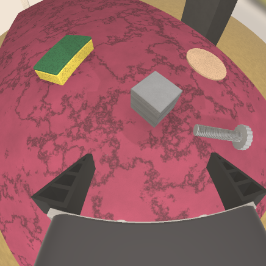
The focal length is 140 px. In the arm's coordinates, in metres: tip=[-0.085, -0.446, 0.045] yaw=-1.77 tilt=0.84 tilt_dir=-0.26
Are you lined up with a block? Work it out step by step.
Block: at (154, 98)
Going straight down, the gripper lands at: (144, 169)
Offset right in the image ≈ 0.008 m
Offset up in the image ≈ 0.074 m
Image right, in the arm's axes = (cos(yaw), sin(yaw)) = (cos(-1.77), sin(-1.77)) = (-0.198, -0.980)
Image up, in the arm's axes = (-sin(yaw), cos(yaw)) = (0.980, -0.198)
Move = offset right × image right + offset up × image up = 0.008 × (-0.198, -0.980) + 0.074 × (0.980, -0.198) = (0.071, -0.022) m
New position = tip + move = (-0.085, -0.446) + (0.071, -0.022) = (-0.014, -0.468) m
Distance to move = √(0.071² + (-0.022)²) = 0.074 m
Lined up (within 0.02 m)? 0.074 ≥ 0.02, so no
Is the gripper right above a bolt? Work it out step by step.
Bolt: at (227, 134)
Going straight down, the gripper lands at: (144, 169)
Offset right in the image ≈ 0.112 m
Offset up in the image ≈ 0.037 m
Image right, in the arm's axes = (cos(yaw), sin(yaw)) = (cos(-1.77), sin(-1.77)) = (-0.198, -0.980)
Image up, in the arm's axes = (-sin(yaw), cos(yaw)) = (0.980, -0.198)
Move = offset right × image right + offset up × image up = 0.112 × (-0.198, -0.980) + 0.037 × (0.980, -0.198) = (0.014, -0.117) m
New position = tip + move = (-0.085, -0.446) + (0.014, -0.117) = (-0.071, -0.563) m
Distance to move = √(0.014² + (-0.117)²) = 0.118 m
Lined up (within 0.02 m)? 0.118 ≥ 0.02, so no
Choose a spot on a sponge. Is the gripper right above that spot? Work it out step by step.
Sponge: at (63, 58)
Going straight down, the gripper lands at: (144, 169)
Offset right in the image ≈ -0.137 m
Offset up in the image ≈ 0.162 m
Image right, in the arm's axes = (cos(yaw), sin(yaw)) = (cos(-1.77), sin(-1.77)) = (-0.198, -0.980)
Image up, in the arm's axes = (-sin(yaw), cos(yaw)) = (0.980, -0.198)
Move = offset right × image right + offset up × image up = -0.137 × (-0.198, -0.980) + 0.162 × (0.980, -0.198) = (0.186, 0.102) m
New position = tip + move = (-0.085, -0.446) + (0.186, 0.102) = (0.101, -0.344) m
Distance to move = √(0.186² + 0.102²) = 0.212 m
Lined up (within 0.02 m)? 0.212 ≥ 0.02, so no
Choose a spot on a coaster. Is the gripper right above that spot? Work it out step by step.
Coaster: at (206, 64)
Going straight down, the gripper lands at: (144, 169)
Offset right in the image ≈ 0.134 m
Offset up in the image ≈ 0.199 m
Image right, in the arm's axes = (cos(yaw), sin(yaw)) = (cos(-1.77), sin(-1.77)) = (-0.198, -0.980)
Image up, in the arm's axes = (-sin(yaw), cos(yaw)) = (0.980, -0.198)
Move = offset right × image right + offset up × image up = 0.134 × (-0.198, -0.980) + 0.199 × (0.980, -0.198) = (0.168, -0.171) m
New position = tip + move = (-0.085, -0.446) + (0.168, -0.171) = (0.083, -0.617) m
Distance to move = √(0.168² + (-0.171)²) = 0.240 m
Lined up (within 0.02 m)? 0.240 ≥ 0.02, so no
